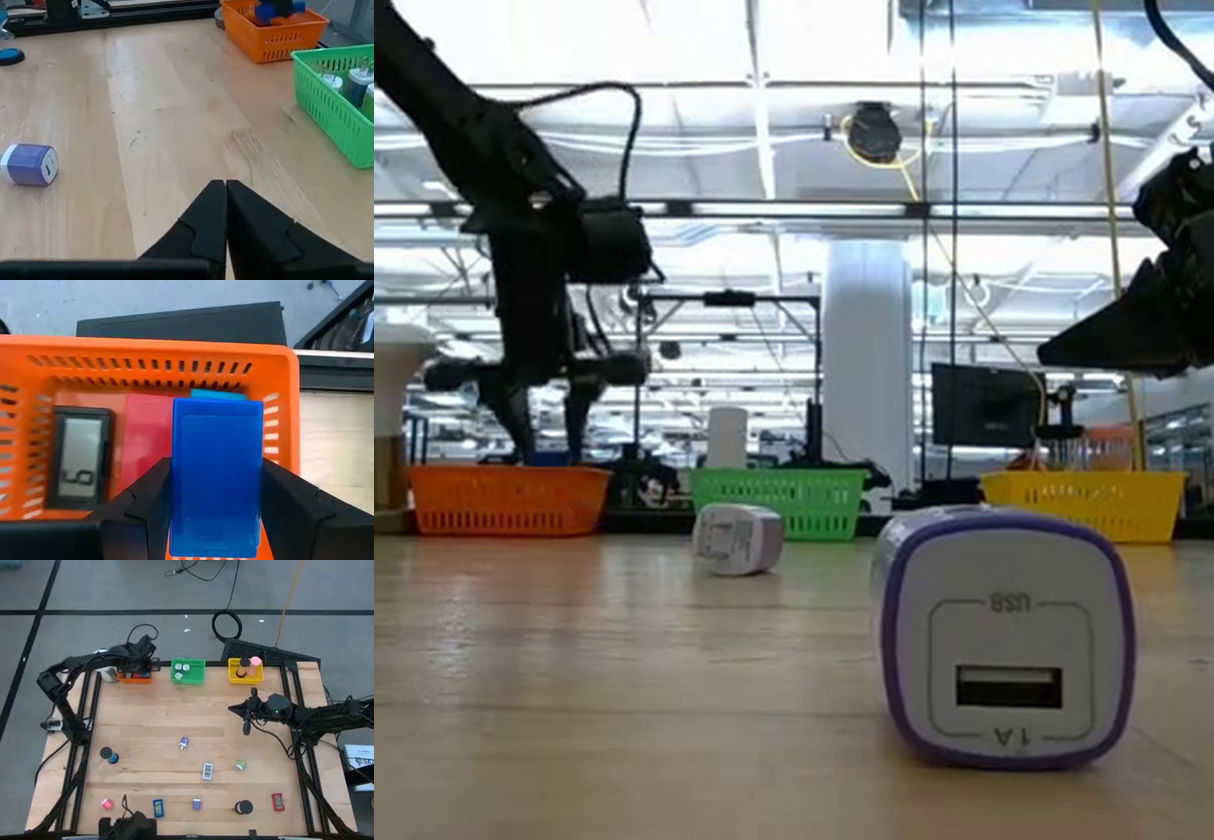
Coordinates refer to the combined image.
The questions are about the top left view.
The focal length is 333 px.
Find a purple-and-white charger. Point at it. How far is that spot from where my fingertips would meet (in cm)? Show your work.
Where the fingertips would meet: pixel (223, 193), depth ≈ 10.9 cm
Purple-and-white charger: pixel (30, 164), depth ≈ 26.9 cm
Forward = object depth − fingertip depth = 26.9 − 10.9 = 16.0 cm
Right of the fingertips ≈ -14.2 cm
Down from the fingertips ≈ 0.5 cm
Total distance = √(forward² + right² + down²) = √(16.0² + (-14.2)² + 0.5²) = 21.4 cm
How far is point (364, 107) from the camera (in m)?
0.353
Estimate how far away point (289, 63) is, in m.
0.478
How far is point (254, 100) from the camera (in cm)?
39.8
